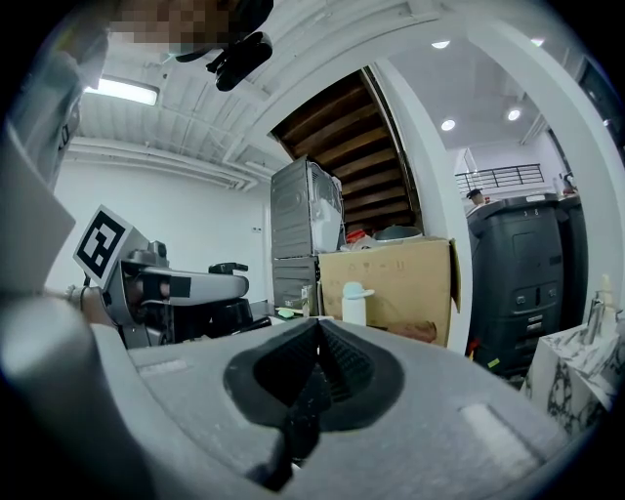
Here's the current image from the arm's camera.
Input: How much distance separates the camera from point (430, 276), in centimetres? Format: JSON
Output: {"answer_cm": 41.6}
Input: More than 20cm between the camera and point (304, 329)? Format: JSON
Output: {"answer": false}
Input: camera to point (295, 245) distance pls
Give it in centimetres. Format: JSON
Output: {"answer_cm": 115.5}
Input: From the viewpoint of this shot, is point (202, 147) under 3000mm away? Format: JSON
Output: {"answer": true}
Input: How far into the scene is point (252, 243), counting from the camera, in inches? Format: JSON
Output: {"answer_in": 107.9}
